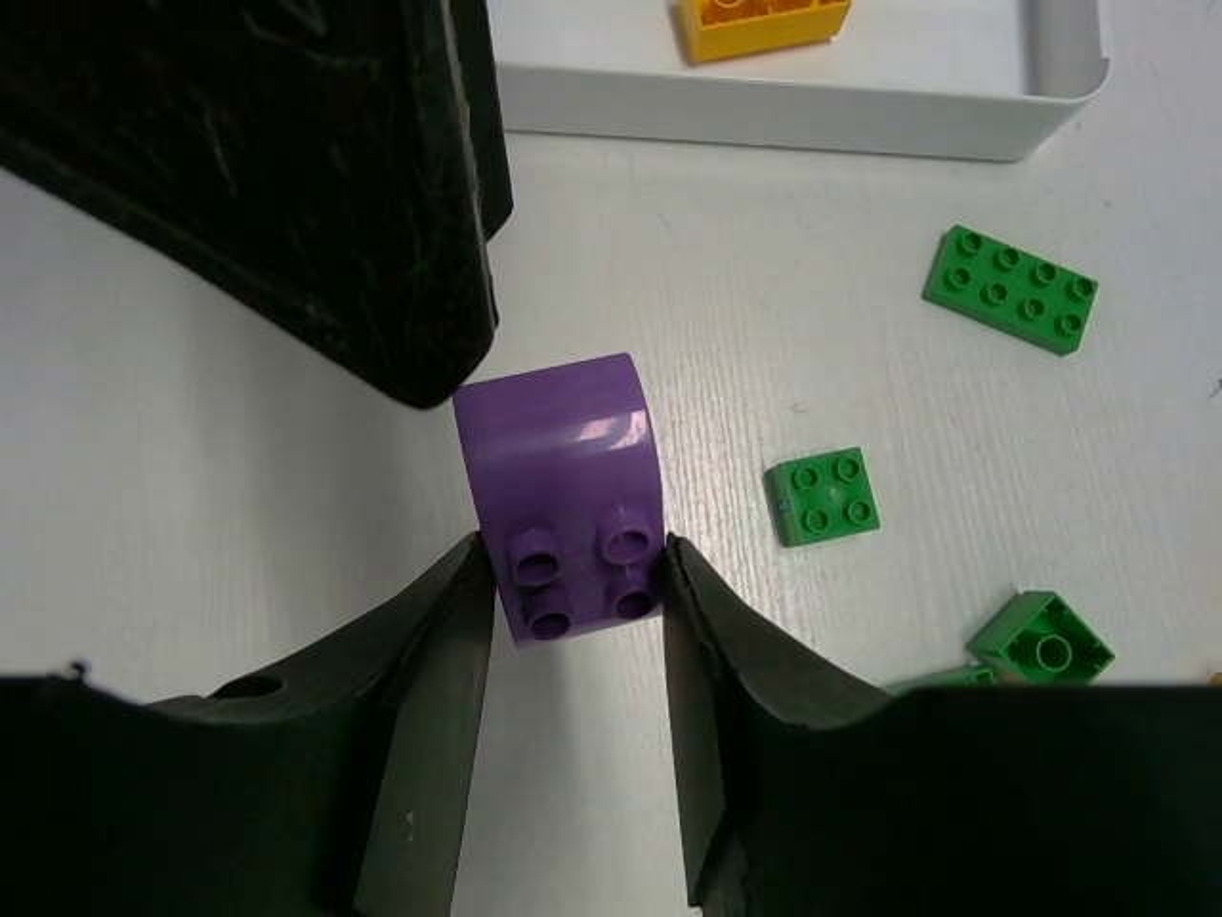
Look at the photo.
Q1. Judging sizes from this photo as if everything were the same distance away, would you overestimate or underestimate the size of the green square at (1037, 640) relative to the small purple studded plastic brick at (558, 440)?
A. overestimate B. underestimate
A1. B

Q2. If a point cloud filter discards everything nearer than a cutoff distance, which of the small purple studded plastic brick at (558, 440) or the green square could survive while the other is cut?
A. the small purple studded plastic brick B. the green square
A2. B

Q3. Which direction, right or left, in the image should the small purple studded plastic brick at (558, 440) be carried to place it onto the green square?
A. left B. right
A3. B

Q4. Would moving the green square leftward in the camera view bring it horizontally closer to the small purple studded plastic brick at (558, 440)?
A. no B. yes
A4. B

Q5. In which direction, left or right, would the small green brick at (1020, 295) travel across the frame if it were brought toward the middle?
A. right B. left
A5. B

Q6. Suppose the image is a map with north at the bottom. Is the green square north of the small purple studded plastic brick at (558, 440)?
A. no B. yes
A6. B

